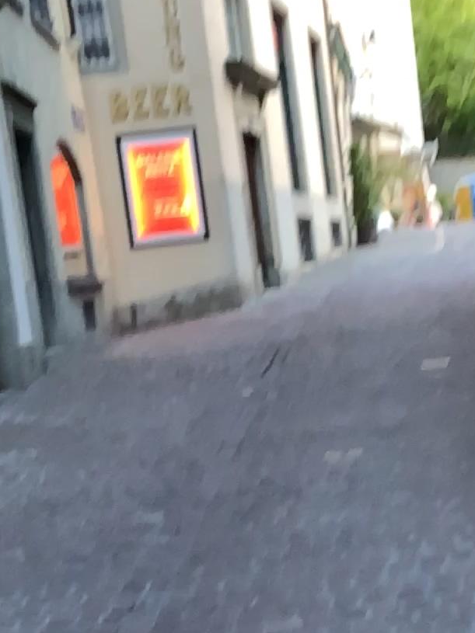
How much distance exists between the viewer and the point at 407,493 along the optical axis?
4684 millimetres

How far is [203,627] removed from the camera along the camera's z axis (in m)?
3.68

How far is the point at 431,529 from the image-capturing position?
422 centimetres

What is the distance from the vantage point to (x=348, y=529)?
440cm
